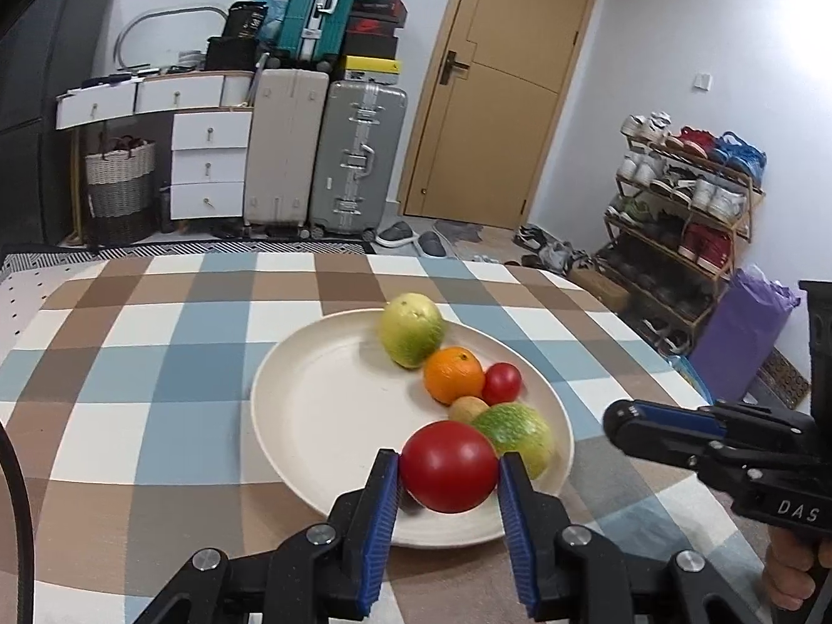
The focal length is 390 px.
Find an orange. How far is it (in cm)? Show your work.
Location: (454, 374)
Endpoints: (423, 382), (481, 367)
Apparent size = sqrt((481 - 423)^2 + (382 - 367)^2) = 60 px
Actual size: about 4.0 cm
Depth = focal length * actual size / apparent size = 390 * 4.0 / 60 = 26.0 cm
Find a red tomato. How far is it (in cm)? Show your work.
Location: (447, 462)
Endpoints: (410, 438), (488, 496)
Apparent size = sqrt((488 - 410)^2 + (496 - 438)^2) = 97 px
Actual size: about 3.0 cm
Depth = focal length * actual size / apparent size = 390 * 3.0 / 97 = 12.1 cm
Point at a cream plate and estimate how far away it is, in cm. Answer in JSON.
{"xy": [328, 397], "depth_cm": 24.1}
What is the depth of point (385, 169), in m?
1.532
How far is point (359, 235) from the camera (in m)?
1.689
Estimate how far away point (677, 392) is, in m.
0.374
